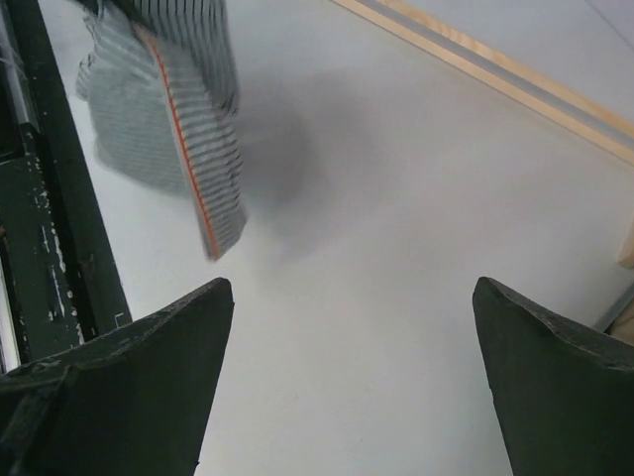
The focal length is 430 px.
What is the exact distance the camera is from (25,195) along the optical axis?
0.438m

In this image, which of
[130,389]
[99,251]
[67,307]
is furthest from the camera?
[99,251]

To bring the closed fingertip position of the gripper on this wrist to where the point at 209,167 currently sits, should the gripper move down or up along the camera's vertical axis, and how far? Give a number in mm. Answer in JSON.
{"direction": "up", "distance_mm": 63}

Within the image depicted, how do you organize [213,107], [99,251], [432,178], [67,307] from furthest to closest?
[432,178]
[99,251]
[67,307]
[213,107]

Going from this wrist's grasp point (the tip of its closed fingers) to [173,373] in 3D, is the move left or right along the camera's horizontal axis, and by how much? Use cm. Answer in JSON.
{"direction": "left", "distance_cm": 4.6}

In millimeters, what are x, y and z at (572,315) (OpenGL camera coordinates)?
(243, -74, -383)

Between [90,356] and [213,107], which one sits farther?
[213,107]

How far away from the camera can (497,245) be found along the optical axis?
41.5cm

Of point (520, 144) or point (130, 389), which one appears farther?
point (520, 144)

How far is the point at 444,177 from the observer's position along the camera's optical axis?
450mm

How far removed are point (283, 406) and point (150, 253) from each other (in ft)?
0.614

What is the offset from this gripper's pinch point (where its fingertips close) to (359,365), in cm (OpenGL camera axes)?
(2.4, -9.3, -21.9)

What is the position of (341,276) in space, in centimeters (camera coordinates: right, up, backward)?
(2.4, -3.6, -40.3)

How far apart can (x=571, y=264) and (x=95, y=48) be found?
44.1cm

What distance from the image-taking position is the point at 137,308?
391mm

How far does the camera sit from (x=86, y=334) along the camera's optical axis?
0.384 metres

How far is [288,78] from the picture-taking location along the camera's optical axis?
19.98 inches

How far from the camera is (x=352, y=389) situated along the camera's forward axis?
1.181 ft

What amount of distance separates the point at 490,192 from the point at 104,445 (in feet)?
1.430

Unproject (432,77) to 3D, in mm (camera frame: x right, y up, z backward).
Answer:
(142, 196, -512)

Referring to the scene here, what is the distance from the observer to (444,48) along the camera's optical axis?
522 millimetres

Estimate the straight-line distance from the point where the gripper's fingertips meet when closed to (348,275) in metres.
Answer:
0.255

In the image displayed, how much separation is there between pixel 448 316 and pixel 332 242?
0.130m

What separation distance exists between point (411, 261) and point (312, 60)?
0.280m

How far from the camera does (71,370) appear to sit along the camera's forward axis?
7.7 centimetres

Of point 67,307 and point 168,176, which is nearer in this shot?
point 168,176

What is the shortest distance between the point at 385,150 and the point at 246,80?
184 mm
